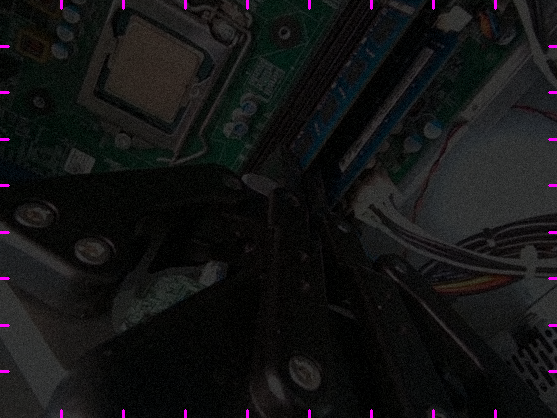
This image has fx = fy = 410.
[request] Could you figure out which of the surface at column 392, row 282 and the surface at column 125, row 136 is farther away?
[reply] The surface at column 125, row 136 is further.
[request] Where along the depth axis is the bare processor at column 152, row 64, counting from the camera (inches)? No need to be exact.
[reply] Roughly 6 inches from the viewpoint.
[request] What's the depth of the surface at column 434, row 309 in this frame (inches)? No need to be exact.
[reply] I'd estimate 4 inches.
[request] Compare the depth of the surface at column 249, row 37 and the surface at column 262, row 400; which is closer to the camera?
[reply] The surface at column 262, row 400 is nearer the lens.
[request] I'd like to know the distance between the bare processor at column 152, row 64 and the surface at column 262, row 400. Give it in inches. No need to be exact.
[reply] Estimated: 5 inches.
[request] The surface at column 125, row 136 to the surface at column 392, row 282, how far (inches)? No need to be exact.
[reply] Roughly 5 inches.
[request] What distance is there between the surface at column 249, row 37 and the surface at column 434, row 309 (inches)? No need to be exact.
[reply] ~4 inches
